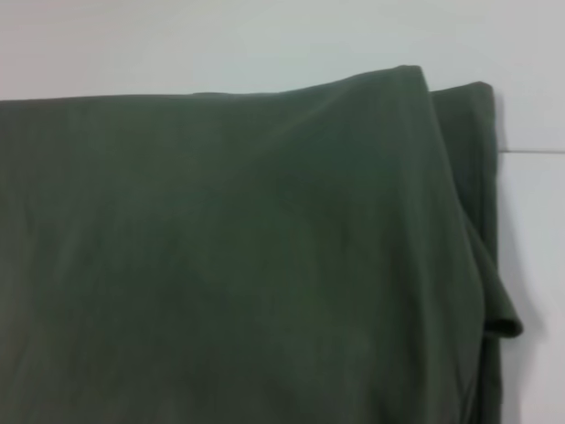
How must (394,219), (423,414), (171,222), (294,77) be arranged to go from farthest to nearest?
(294,77)
(171,222)
(394,219)
(423,414)

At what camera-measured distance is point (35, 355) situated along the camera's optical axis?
0.258 meters

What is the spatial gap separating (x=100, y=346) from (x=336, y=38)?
0.259 m

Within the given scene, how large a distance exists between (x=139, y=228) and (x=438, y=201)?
0.498ft

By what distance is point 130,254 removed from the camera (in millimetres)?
283

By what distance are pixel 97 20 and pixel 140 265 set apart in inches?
11.17

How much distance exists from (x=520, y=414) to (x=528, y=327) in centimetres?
3.8

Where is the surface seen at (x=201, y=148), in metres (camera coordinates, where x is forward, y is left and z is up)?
(0.316, 0.046, 0.036)

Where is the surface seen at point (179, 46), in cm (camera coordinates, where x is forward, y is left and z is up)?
(42.2, 7.8, 12.5)

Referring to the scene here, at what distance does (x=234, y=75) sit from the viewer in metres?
0.384

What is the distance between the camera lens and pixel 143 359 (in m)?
0.244

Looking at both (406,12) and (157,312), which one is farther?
(406,12)

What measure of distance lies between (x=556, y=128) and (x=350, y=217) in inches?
5.14

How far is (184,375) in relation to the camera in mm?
235

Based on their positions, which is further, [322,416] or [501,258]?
[501,258]

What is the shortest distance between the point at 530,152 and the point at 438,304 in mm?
120

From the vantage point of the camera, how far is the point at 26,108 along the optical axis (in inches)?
15.30

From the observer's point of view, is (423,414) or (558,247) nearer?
(423,414)

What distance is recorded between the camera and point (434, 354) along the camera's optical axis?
0.214 meters

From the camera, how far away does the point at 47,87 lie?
0.415 metres

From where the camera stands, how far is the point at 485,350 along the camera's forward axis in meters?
0.223

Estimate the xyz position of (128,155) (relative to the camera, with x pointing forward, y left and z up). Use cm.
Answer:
(32.9, 9.1, 3.3)

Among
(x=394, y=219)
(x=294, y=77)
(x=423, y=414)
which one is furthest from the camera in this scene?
(x=294, y=77)
